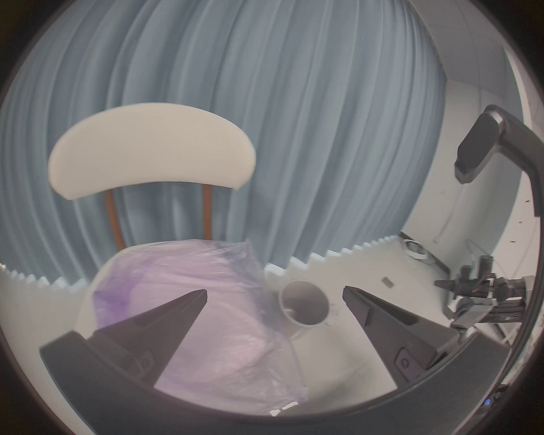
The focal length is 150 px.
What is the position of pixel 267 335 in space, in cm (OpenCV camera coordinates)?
(-0.8, 23.1, 23.9)

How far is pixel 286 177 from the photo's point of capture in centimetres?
55.3

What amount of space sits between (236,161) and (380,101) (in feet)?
3.07

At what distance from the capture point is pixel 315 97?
1.535 feet

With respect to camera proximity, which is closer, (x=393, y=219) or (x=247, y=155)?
(x=247, y=155)

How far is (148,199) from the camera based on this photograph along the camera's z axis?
0.41 meters

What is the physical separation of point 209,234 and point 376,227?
5.086 feet

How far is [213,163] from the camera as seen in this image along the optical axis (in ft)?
0.99

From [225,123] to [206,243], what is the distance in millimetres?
312

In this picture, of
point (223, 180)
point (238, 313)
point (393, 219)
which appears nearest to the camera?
point (238, 313)

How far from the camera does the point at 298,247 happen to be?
1.00 metres

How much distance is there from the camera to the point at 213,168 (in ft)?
1.01

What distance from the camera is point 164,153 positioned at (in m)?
0.25

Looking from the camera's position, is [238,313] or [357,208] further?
[357,208]

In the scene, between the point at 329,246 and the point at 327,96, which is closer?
the point at 327,96

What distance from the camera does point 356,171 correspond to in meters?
0.81

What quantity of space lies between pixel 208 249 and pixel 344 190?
857mm

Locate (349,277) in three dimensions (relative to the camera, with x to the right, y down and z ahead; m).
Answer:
(0.604, 0.459, 1.006)

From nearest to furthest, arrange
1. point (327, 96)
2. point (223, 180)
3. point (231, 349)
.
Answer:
point (231, 349), point (223, 180), point (327, 96)

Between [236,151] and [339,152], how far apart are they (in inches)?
23.51

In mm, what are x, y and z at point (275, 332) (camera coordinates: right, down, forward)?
(8, 232, 248)

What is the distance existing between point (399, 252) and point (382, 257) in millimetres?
465

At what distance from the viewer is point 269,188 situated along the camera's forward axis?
0.59m
